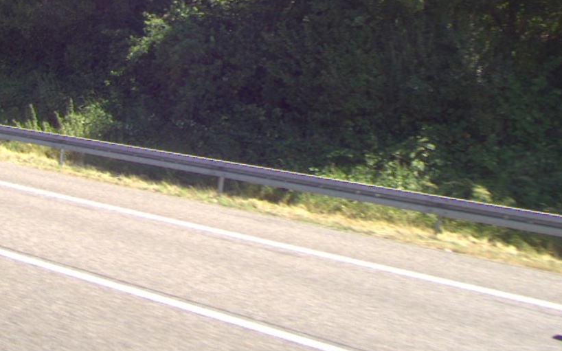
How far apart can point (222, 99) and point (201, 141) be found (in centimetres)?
139

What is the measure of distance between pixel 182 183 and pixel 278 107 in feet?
12.2

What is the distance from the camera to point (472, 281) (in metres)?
9.14

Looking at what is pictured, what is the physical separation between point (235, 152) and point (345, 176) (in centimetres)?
293

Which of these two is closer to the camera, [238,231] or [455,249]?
[238,231]

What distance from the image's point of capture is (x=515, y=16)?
19192 mm

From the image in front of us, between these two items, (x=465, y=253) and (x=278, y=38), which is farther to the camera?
(x=278, y=38)

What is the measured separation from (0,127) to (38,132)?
4079 millimetres

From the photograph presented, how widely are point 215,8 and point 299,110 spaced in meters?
4.10

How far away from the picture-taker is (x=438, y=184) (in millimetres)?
15754

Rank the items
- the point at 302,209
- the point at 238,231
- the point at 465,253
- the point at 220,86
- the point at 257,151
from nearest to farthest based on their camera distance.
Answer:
the point at 238,231 → the point at 465,253 → the point at 302,209 → the point at 257,151 → the point at 220,86

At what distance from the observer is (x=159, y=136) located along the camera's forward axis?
17582 millimetres

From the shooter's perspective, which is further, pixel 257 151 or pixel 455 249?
pixel 257 151

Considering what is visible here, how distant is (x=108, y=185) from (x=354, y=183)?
208 inches

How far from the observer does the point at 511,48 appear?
1963cm

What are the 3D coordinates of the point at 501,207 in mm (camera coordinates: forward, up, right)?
(11887, -453, 3387)

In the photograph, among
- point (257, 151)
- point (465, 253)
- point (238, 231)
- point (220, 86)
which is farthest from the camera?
point (220, 86)

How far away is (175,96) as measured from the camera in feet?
63.4

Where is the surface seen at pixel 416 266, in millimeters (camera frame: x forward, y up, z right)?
(9580, -1110, 1698)

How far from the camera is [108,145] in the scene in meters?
16.8

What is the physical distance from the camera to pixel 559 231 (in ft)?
38.3

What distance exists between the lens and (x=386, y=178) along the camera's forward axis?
1561cm

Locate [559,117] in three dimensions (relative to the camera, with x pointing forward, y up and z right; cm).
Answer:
(1745, 137, 630)
